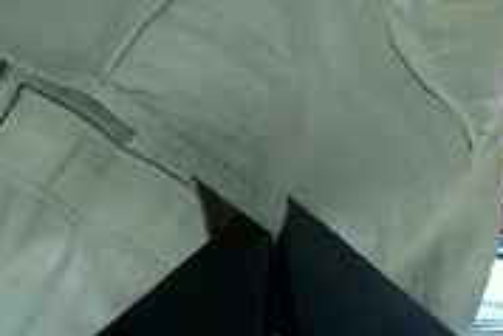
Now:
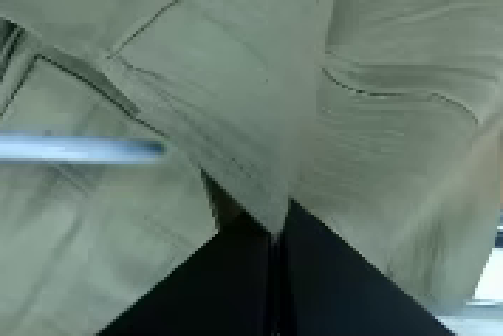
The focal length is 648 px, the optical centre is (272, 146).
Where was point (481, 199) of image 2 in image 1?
[481, 224]
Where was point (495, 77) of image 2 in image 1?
[495, 99]
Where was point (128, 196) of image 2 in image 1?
[120, 227]
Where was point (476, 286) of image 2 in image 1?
[476, 313]
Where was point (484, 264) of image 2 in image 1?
[484, 288]
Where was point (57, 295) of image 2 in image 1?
[49, 328]
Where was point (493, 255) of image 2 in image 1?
[492, 279]
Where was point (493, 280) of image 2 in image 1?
[493, 304]
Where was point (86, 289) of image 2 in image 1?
[78, 321]
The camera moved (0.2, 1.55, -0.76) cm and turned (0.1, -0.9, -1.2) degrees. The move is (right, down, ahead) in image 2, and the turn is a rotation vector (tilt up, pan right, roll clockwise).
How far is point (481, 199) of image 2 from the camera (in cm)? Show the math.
Match in image 1: (481, 224)
Lens distortion: small
Corrected for the turn = (481, 224) rotated by (-0.1, 0.9, 1.2) degrees = (491, 230)
Disparity in y = 230 - 199 = 31 px
Pixels from centre = 230 - 146 = 84 px
Depth = (focal length * move down - pixels from centre * move ahead) / disparity = (648 * 1.55 - 84 * (-0.76)) / 31 = (1004.4 - (-63.84)) / 31 = 1068.24 / 31 = 34.5 cm
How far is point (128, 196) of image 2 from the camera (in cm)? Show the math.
Match in image 1: (120, 227)
Lens distortion: small
Corrected for the turn = (120, 227) rotated by (-0.1, 0.9, 1.2) degrees = (129, 225)
Disparity in y = 225 - 196 = 29 px
Pixels from centre = 225 - 146 = 79 px
Depth = (focal length * move down - pixels from centre * move ahead) / disparity = (648 * 1.55 - 79 * (-0.76)) / 29 = (1004.4 - (-60.04)) / 29 = 1064.44 / 29 = 36.7 cm
